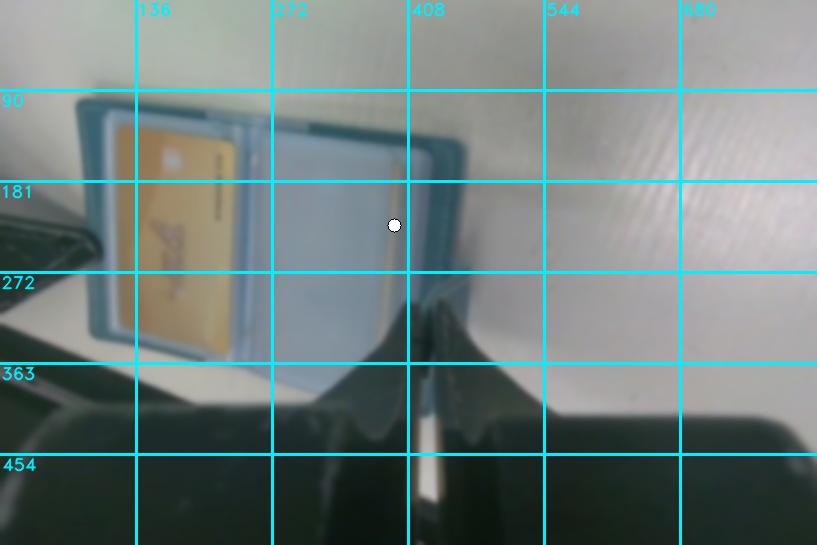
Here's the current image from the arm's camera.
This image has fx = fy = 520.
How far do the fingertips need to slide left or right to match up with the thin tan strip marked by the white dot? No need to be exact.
1 cm to the left.
